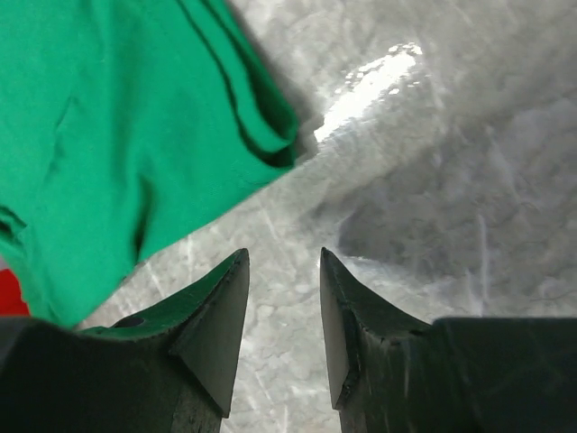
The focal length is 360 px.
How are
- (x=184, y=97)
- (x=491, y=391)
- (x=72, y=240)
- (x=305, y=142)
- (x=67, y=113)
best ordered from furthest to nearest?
(x=72, y=240)
(x=67, y=113)
(x=184, y=97)
(x=305, y=142)
(x=491, y=391)

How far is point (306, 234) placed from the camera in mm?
160

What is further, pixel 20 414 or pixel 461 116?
pixel 461 116

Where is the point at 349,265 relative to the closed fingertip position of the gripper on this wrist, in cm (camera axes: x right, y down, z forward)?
(2.9, 0.3, 0.4)

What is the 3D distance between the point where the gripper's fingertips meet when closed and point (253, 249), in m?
0.042

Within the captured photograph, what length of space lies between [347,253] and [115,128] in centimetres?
14.3

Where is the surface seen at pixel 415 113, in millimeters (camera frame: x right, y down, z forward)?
(37, -32, 110)

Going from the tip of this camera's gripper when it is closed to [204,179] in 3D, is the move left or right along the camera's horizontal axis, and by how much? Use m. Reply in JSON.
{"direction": "left", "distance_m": 0.041}

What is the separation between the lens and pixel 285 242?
171mm

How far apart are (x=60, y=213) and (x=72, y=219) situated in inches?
0.85

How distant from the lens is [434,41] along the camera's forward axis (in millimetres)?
99

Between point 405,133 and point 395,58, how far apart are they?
0.023m

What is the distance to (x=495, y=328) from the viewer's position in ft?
0.110

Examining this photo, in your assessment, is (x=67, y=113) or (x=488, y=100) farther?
(x=67, y=113)

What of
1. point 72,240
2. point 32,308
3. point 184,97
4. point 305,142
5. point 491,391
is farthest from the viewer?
point 32,308

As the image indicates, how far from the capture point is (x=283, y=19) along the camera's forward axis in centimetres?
12.1

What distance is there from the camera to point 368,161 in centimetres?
12.7

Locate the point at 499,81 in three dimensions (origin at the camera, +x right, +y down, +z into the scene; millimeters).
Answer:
(55, -36, 94)

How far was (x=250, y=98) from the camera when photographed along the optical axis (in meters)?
0.136

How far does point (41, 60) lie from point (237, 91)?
0.549ft

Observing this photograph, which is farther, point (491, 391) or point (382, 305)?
point (382, 305)

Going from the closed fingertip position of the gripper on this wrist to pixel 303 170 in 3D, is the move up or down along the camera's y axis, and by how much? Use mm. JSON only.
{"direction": "up", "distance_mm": 37}

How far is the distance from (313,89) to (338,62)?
1.4cm

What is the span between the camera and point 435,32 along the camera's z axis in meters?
0.098

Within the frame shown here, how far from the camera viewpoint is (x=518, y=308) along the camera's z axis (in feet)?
0.390

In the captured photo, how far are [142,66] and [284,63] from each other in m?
0.080

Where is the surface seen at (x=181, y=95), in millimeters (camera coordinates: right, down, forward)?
(-53, -55, 163)
